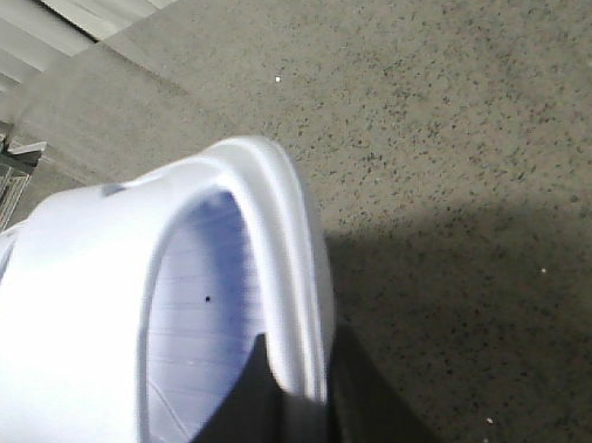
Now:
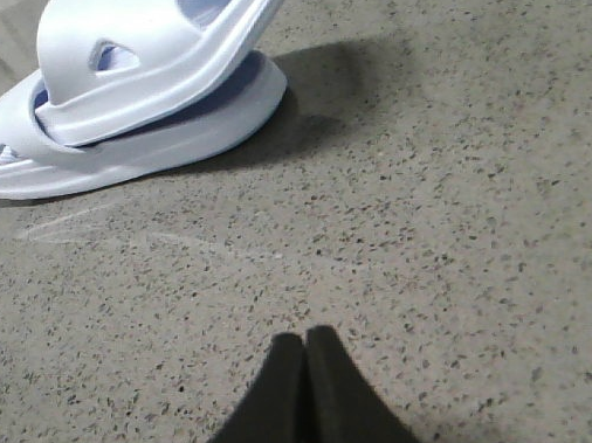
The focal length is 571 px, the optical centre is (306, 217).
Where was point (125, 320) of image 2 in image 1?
out of view
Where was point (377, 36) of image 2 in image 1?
[466, 207]
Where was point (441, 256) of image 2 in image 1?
out of view
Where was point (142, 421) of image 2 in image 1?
out of view
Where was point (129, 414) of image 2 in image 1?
out of view
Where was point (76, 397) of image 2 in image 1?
out of view
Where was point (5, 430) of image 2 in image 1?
out of view
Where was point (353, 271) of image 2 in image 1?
out of view
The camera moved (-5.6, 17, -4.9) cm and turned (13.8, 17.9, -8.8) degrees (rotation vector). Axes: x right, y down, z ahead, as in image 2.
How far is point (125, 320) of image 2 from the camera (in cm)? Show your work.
In image 1: out of view, so can't triangulate
Estimated depth ≈ 24.8 cm
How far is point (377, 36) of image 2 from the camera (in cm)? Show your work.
In image 1: (466, 207)
Lens distortion: small
Corrected for the turn = (466, 207) rotated by (-13.8, -17.9, 8.8) degrees = (274, 356)
Disparity in y = 356 − 36 = 320 px
Pixels from centre = 356 − 217 = 139 px
Depth = (focal length × move down − pixels from centre × move ahead) ÷ disparity = (571 × 17 − 139 × (-4.9)) ÷ 320 = (9707 − (-681.1)) ÷ 320 = 10388.1 ÷ 320 = 32.5 cm
